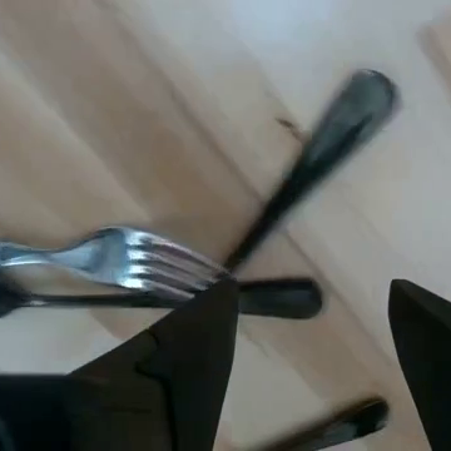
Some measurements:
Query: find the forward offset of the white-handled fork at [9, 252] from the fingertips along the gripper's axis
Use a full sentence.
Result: Depth-wise, along the approach, the white-handled fork at [9, 252] lies in front of the fingers by 1.3 in.
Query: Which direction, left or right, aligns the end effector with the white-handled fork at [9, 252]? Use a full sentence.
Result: The white-handled fork at [9, 252] is positioned to the gripper's left.
